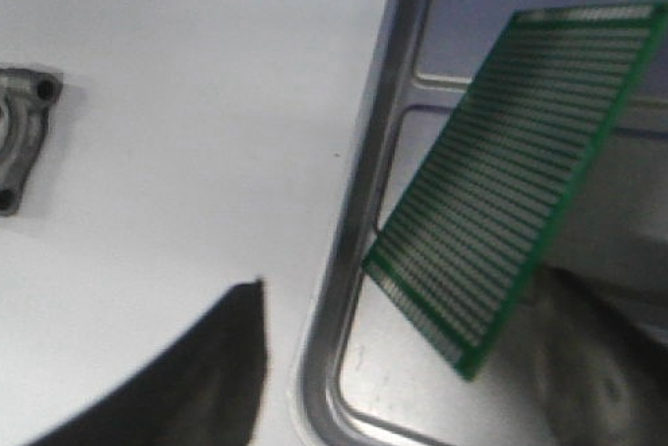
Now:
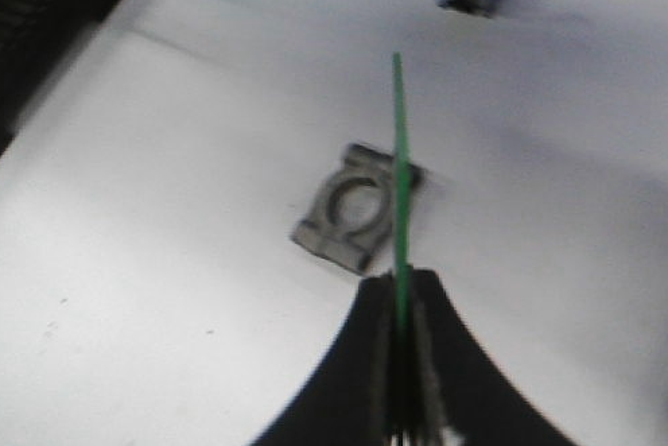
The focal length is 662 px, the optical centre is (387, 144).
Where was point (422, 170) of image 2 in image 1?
[55, 75]
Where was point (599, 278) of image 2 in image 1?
[242, 138]
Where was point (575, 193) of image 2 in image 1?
[211, 51]
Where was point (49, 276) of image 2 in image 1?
out of view
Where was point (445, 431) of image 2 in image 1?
on the gripper
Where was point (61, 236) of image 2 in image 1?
out of view
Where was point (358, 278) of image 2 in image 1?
[10, 219]
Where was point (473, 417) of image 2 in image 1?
on the gripper
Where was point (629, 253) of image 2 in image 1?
[267, 101]
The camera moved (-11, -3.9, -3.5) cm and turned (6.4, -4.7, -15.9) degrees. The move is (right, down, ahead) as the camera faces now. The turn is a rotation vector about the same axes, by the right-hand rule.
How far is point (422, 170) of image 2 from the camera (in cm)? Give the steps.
In image 1: (55, 75)
Lens distortion: small
Without the rotation = (55, 75) rotated by (-6.4, 4.7, 15.9) degrees = (143, 73)
Parallax in x = 143 − 422 = -279 px
Pixels from centre = 143 − 387 = -244 px
Depth = (focal length × move right − pixels from centre × move ahead) / parallax = (662 × (-11) − (-244) × (-3.5)) / (-279) = (-7282 − 854) / (-279) = -8136 / (-279) = 29.2 cm
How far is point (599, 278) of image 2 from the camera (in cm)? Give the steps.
In image 1: (242, 138)
Lens distortion: small
Without the rotation = (242, 138) rotated by (-6.4, 4.7, 15.9) degrees = (294, 179)
Parallax in x = 294 − 599 = -305 px
Pixels from centre = 294 − 387 = -93 px
Depth = (focal length × move right − pixels from centre × move ahead) / parallax = (662 × (-11) − (-93) × (-3.5)) / (-305) = (-7282 − 325.5) / (-305) = -7607.5 / (-305) = 24.9 cm
